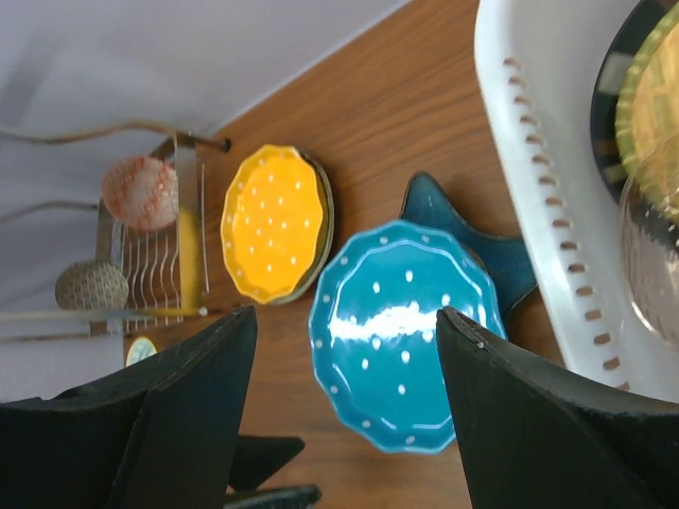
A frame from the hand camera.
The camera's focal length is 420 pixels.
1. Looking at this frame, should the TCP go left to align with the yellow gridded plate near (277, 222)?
Yes
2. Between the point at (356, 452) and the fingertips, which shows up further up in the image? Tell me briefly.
The fingertips are further up in the image.
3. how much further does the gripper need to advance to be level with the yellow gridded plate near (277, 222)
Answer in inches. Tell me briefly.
11.5 inches.
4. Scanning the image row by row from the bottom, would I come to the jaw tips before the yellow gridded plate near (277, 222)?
Yes.
